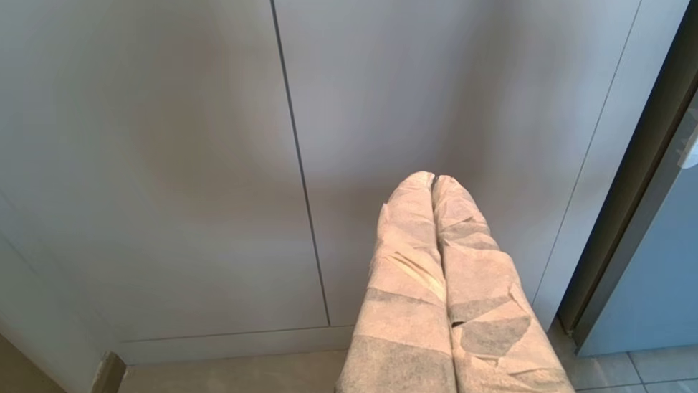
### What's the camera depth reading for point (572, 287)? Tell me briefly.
Point (572, 287) lies at roughly 1.001 m from the camera.

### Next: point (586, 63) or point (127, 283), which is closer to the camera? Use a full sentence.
In the depth comparison of point (586, 63) and point (127, 283), the closer one is point (586, 63).

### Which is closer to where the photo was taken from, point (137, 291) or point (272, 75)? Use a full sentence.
Between point (137, 291) and point (272, 75), the one that comes first in depth is point (272, 75).

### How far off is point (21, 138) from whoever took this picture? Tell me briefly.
Point (21, 138) sits 0.642 m from the camera.

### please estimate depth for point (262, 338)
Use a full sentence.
The distance from the camera to point (262, 338) comes out to 1.020 m.

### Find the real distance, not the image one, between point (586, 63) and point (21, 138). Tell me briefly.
The 3D distance between point (586, 63) and point (21, 138) comes to 0.739 m.

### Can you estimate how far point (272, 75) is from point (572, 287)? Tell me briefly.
As the crow flies, point (572, 287) to point (272, 75) is 0.793 m.

